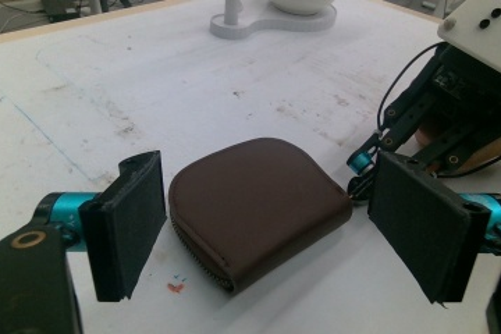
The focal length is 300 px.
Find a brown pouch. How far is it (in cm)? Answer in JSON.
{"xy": [258, 203], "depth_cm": 18.6}
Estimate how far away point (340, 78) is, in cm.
37.1
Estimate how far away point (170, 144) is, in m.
0.256
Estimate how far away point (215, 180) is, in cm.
19.5
